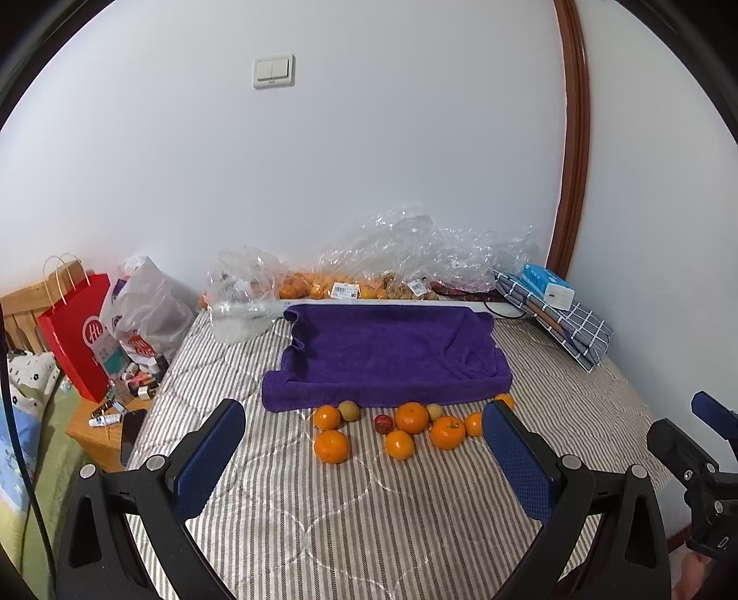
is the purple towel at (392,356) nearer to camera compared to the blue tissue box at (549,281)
yes
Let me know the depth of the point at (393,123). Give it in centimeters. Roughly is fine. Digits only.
52
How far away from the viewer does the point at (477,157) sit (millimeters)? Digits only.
578
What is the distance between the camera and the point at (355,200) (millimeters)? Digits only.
608
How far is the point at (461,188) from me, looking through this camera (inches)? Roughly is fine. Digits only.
24
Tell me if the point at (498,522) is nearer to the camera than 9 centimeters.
no
